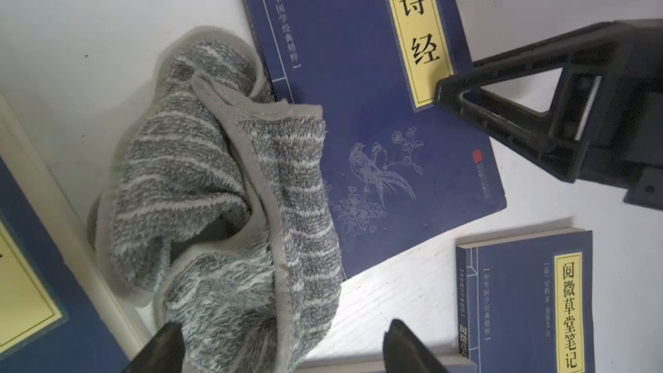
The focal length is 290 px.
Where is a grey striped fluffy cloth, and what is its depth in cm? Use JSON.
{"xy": [216, 239], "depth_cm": 13.6}
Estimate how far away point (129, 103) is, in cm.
15.4
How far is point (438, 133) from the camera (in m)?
0.20
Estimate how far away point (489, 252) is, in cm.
21.4
